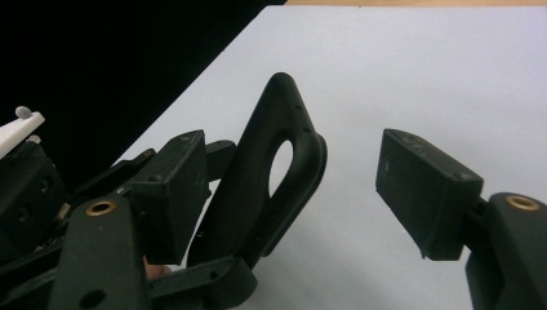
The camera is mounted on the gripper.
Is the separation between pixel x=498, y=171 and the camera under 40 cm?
yes

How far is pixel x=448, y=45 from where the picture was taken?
It's about 28.2 cm away.

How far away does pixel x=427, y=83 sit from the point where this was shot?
26.7 cm.

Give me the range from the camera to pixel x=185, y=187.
Maybe 8.3 cm.

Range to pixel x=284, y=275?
About 22.4 cm.

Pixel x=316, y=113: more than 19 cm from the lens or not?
yes

